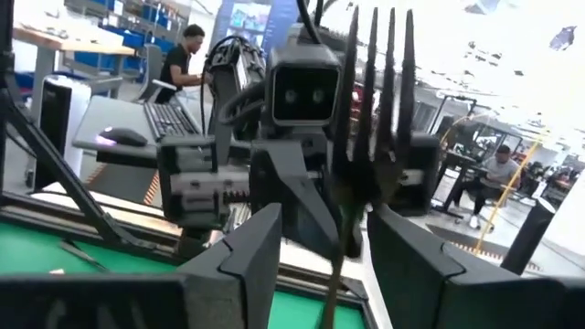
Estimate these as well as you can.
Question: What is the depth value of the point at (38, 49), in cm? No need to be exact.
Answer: 192 cm

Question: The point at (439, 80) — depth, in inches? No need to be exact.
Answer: 192 in

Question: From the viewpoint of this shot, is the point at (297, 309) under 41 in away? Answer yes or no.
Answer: yes

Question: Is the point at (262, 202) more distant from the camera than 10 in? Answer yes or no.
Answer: no

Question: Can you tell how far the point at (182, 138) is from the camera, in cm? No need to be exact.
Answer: 19 cm

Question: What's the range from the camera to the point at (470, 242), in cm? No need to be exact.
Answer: 354 cm

